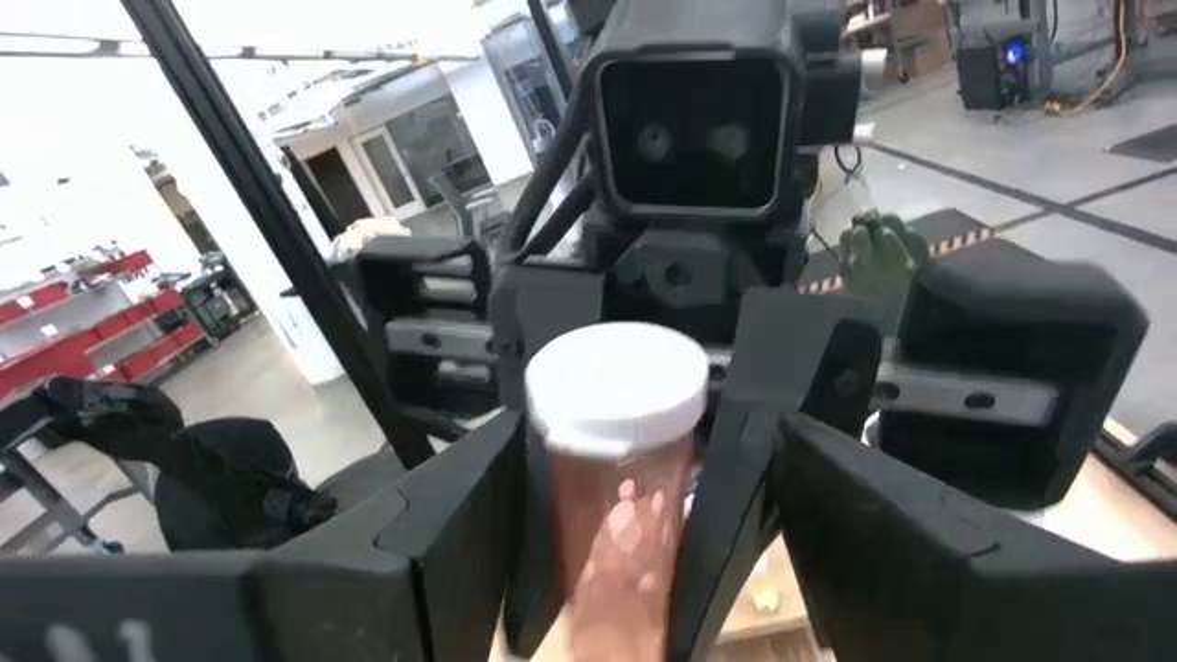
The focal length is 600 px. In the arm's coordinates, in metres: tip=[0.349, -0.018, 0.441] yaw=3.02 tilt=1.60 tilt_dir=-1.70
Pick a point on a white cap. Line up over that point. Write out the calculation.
White cap: pixel (615, 377)
Going straight down, the gripper lands at: (654, 437)
Offset right in the picture ≈ 0.000 m
Offset up in the picture ≈ -0.017 m, ignoring height (the point only appears above the landing spot because of the viewpoint)
Picture right, in the arm's axes = (cos(yaw), sin(yaw)) = (cos(3.02), sin(3.02)) = (-0.993, 0.121)
Picture up, in the arm's axes = (-sin(yaw), cos(yaw)) = (-0.121, -0.993)
Move = offset right × picture right + offset up × picture up = 0.000 × (-0.993, 0.121) + (-0.017) × (-0.121, -0.993) = (0.002, 0.017) m
Goal = tip + move = (0.349, -0.018) + (0.002, 0.017) = (0.351, -0.001) m
Distance to move = √(0.002² + 0.017²) = 0.017 m
Already lined up (within 0.02 m)? 0.017 < 0.02, so yes
